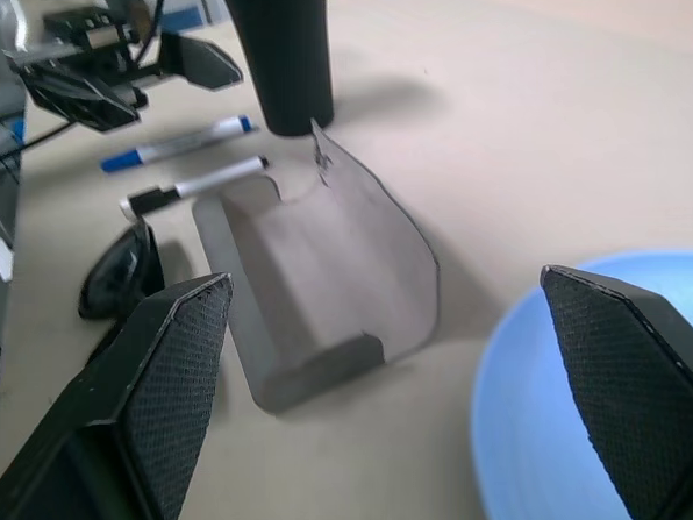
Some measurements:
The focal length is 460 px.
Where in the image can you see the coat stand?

Not in frame.

